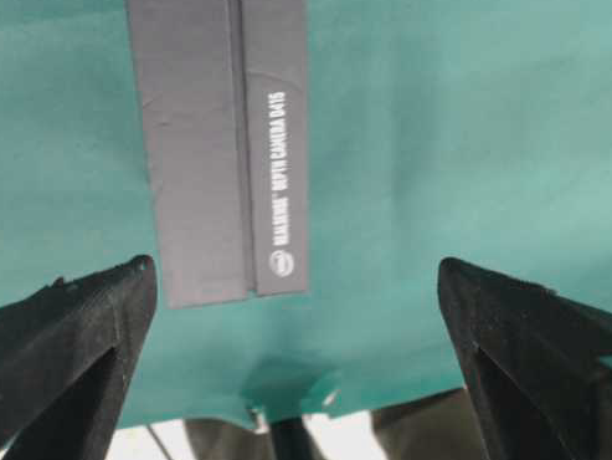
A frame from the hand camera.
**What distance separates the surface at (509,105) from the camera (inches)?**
Approx. 14.4 in

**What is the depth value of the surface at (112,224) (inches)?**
Approx. 14.2 in

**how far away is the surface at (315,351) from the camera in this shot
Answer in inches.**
Approx. 16.6 in

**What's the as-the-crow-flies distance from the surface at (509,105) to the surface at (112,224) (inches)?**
Approx. 7.5 in

